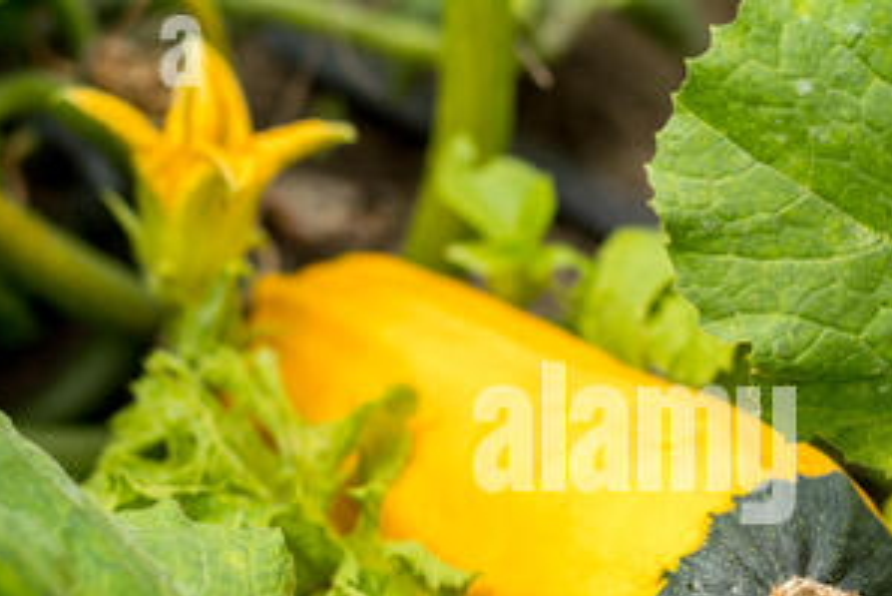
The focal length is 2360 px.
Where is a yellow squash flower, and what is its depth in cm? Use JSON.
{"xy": [202, 175], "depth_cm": 65.4}
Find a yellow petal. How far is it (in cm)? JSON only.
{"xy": [291, 148], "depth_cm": 66.5}
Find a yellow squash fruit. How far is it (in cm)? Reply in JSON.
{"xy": [588, 525], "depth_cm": 58.4}
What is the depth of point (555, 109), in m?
0.893
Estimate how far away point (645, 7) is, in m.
0.850
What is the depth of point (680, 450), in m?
0.585
